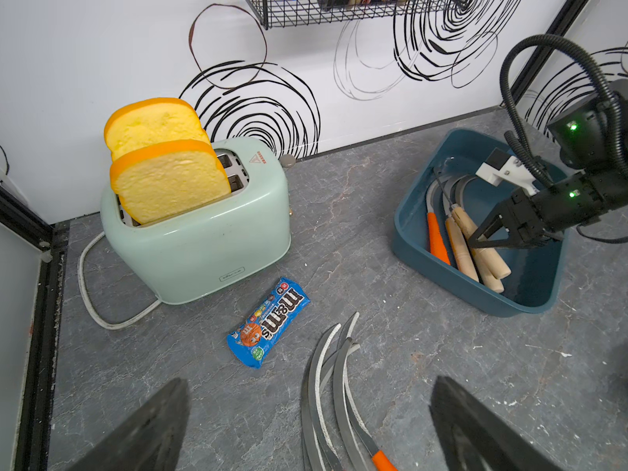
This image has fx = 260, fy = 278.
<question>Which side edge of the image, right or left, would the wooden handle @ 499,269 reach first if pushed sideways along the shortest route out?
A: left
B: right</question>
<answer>B</answer>
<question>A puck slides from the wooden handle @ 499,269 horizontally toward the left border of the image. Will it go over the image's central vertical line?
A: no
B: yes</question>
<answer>B</answer>
